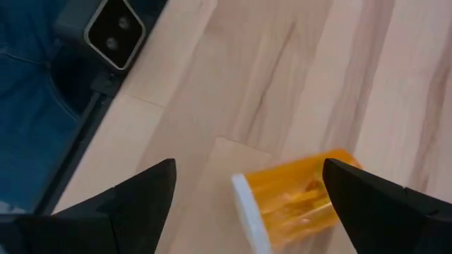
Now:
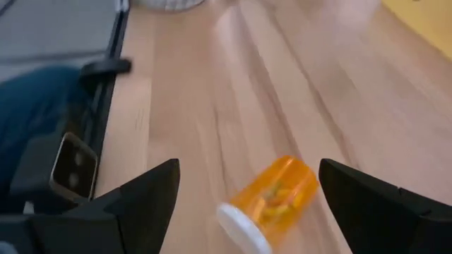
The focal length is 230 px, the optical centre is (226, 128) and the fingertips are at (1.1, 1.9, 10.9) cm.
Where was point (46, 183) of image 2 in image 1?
[81, 37]
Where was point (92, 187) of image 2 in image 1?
[131, 57]
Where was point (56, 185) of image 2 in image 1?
[90, 44]
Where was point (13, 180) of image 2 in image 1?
[57, 19]
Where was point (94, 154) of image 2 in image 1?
[143, 24]
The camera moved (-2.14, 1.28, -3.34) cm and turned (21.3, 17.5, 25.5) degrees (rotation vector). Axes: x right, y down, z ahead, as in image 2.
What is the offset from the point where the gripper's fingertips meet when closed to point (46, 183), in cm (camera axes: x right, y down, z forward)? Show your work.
In image 1: (81, 37)
Lens distortion: small
With the camera's turn undone = (81, 37) rotated by (-21.3, -17.5, -25.5) degrees = (-52, 219)
Shift in x = -52 - 46 = -98 px
Pixels from centre = -52 - 226 = -278 px
Depth = (focal length × move right - pixels from centre × move ahead) / shift = (230 × (-2.14) - (-278) × (-3.34)) / (-98) = (-492.2 - 928.52) / (-98) = -1420.72 / (-98) = 14.5 cm
Right of the camera ≈ -11.5 cm
Down from the camera ≈ 3.5 cm
Offset = (right, down, depth) - fingertips = (-11.5, 3.5, 14.5) - (1.1, 1.9, 10.9) = (-12.6, 1.6, 3.6) cm
Between the fingers? no
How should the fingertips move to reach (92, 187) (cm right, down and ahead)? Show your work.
In image 1: (131, 57)
Lens distortion: small
With the camera's turn undone = (131, 57) rotated by (-21.3, -17.5, -25.5) degrees = (30, 212)
Shift in x = 30 - 92 = -62 px
Pixels from centre = 30 - 226 = -196 px
Depth = (focal length × move right - pixels from centre × move ahead) / shift = (230 × (-2.14) - (-196) × (-3.34)) / (-62) = (-492.2 - 654.64) / (-62) = -1146.84 / (-62) = 18.5 cm
Right of the camera ≈ -11.0 cm
Down from the camera ≈ 4.8 cm
Offset = (right, down, depth) - fingertips = (-11.0, 4.8, 18.5) - (1.1, 1.9, 10.9) = (-12.1, 2.9, 7.6) cm
Between the fingers? no
